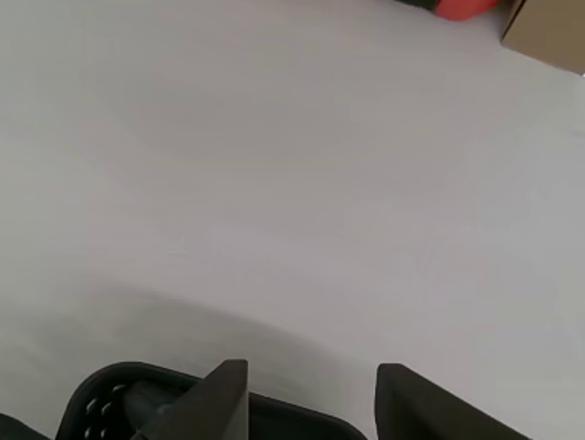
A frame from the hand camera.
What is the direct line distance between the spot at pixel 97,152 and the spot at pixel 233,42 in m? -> 0.10 m
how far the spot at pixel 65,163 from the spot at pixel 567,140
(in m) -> 0.28 m
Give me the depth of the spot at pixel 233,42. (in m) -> 0.36 m
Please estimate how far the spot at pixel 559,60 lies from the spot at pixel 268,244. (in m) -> 0.20 m
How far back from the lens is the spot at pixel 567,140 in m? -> 0.34 m
